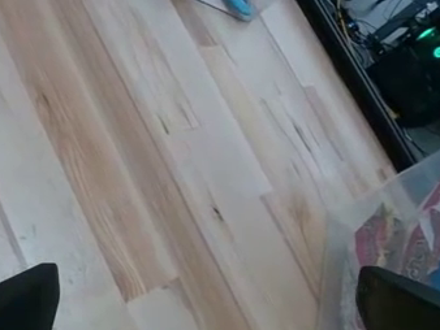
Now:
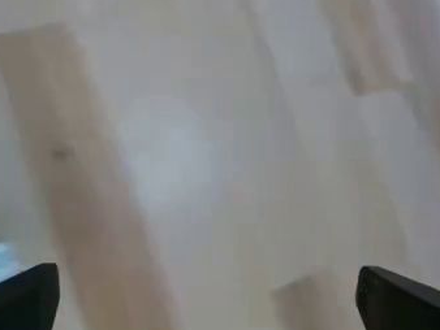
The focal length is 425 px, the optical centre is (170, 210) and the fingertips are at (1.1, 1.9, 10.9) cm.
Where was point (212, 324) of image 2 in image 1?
out of view
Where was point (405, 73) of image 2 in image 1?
[171, 269]
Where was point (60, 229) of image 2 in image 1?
out of view
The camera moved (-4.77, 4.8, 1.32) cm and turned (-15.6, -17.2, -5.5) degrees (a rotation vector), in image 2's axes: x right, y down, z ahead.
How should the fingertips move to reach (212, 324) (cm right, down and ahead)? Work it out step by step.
Same point in image 1: out of view, so can't triangulate
Depth by eye ≈ 20.0 cm
Right of the camera = (x - centre x) * depth / focal length = (212 - 170) * 20.0 / 425 = 2.0 cm
Down from the camera = (y - centre y) * depth / focal length = (324 - 210) * 20.0 / 425 = 5.4 cm
From the fingertips = (right, down, depth) - fingertips = (2.0, 5.4, 20.0) - (1.1, 1.9, 10.9) = (0.9, 3.5, 9.1) cm
Would closing now pinch that exact spot? no
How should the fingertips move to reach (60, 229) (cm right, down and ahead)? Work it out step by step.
Same point in image 1: out of view, so can't triangulate
Depth by eye ≈ 18.5 cm
Right of the camera = (x - centre x) * depth / focal length = (60 - 170) * 18.5 / 425 = -4.8 cm
Down from the camera = (y - centre y) * depth / focal length = (229 - 210) * 18.5 / 425 = 0.8 cm
From the fingertips = (right, down, depth) - fingertips = (-4.8, 0.8, 18.5) - (1.1, 1.9, 10.9) = (-5.9, -1.1, 7.6) cm
Would closing now pinch that exact spot? no
